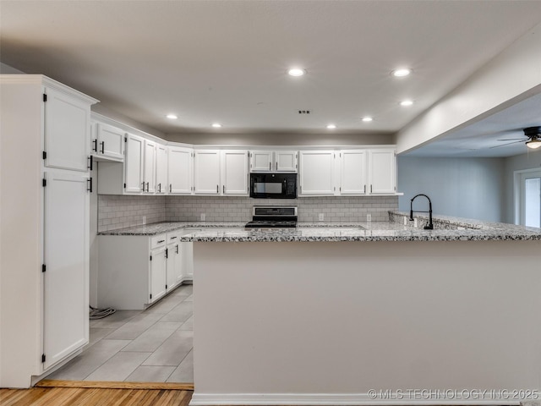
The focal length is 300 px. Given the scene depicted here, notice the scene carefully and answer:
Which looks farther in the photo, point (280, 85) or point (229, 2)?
point (280, 85)

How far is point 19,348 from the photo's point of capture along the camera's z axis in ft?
7.09

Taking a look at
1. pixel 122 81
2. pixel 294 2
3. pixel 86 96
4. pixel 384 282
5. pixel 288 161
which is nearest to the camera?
pixel 294 2

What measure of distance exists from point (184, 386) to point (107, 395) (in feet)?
1.72

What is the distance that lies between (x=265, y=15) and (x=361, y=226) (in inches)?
147

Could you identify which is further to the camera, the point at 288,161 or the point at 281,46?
the point at 288,161

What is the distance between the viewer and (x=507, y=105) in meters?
2.30

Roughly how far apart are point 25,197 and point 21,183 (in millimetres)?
108

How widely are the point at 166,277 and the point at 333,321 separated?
2.87 meters

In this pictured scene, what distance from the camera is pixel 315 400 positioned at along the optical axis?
6.63 feet

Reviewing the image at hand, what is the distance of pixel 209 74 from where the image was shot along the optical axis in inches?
109

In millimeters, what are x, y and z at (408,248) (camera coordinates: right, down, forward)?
(942, 308, 2049)

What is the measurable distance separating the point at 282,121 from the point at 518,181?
220 inches

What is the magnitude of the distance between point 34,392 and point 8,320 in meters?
0.54

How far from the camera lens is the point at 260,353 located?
2043 mm

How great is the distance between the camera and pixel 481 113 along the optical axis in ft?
8.41

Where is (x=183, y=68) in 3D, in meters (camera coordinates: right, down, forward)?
(-0.76, -1.18, 2.64)

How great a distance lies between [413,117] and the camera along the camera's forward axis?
421 centimetres

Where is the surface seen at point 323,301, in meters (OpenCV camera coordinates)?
(0.36, 0.67, 2.06)

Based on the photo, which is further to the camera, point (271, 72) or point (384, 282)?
point (271, 72)

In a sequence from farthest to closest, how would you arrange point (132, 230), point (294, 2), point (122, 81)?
point (132, 230)
point (122, 81)
point (294, 2)

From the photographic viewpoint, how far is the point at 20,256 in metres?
2.15

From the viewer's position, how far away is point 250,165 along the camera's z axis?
16.7 feet
